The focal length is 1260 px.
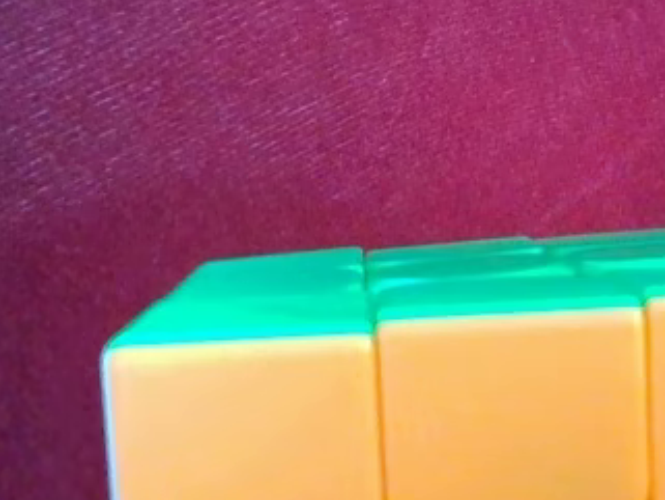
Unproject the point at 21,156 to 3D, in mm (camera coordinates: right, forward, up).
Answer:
(-82, 346, 25)

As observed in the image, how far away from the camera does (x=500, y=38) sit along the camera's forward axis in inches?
17.72

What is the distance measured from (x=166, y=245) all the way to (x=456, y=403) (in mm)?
294

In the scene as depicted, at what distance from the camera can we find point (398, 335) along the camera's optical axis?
0.268 ft

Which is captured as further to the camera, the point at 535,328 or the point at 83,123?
the point at 83,123

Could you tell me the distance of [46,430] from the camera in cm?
34.5

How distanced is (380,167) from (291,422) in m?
0.337

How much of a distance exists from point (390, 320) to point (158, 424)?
0.053ft

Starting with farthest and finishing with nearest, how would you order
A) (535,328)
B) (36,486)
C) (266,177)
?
(266,177) > (36,486) > (535,328)

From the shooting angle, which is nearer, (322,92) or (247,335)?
(247,335)

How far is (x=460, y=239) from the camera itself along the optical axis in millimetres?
435

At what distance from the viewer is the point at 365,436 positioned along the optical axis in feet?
0.267

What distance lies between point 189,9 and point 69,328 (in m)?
0.100

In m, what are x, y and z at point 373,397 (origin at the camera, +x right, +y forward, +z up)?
(0.003, 0.082, -0.010)

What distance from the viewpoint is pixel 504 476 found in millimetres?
82

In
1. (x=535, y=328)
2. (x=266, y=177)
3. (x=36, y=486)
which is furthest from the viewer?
(x=266, y=177)

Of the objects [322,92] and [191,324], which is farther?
[322,92]

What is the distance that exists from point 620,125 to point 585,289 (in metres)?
0.412

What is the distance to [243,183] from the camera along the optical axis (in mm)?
385

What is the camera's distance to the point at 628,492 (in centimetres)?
8.2

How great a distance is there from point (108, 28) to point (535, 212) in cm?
17.1

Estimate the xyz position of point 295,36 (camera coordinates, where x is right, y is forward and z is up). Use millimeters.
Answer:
(-11, 399, 67)

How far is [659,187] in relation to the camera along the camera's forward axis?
19.55 inches
